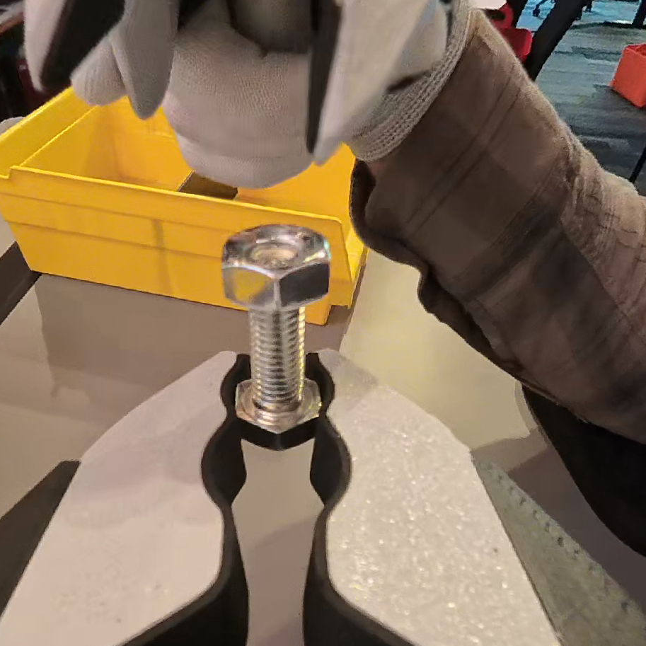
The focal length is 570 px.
(1) Let me know the depth of the silver bolt at (275,286). No need to be exact. Reply in plain English.
Solution: 9 cm.
(2) What's the depth of the plaid sleeve at (627,315) in this frame? No need to be exact. Reply in plain English.
Solution: Roughly 31 cm.
(3) camera to the silver nut at (277,407) longer than camera to the point at (446,367)?
Solution: no
(4) Find the distance between the yellow bin at (156,228) and the camera. No need to be exact. Reply in plain English.
Solution: Estimated at 43 cm.
(5) which of the point at (599,594) and the point at (83,299) does the camera see from farther away
Reply in plain English.
Solution: The more distant is the point at (83,299).
(6) Distance of the silver bolt at (275,286) relative to the yellow bin at (156,228)? No need to be exact. Reply in plain English.
Solution: Estimated: 37 cm.
(7) How far away does the point at (312,223) sit from the point where this was shot? No need to be exact. Reply in plain English.
Solution: The camera is 40 cm from the point at (312,223).
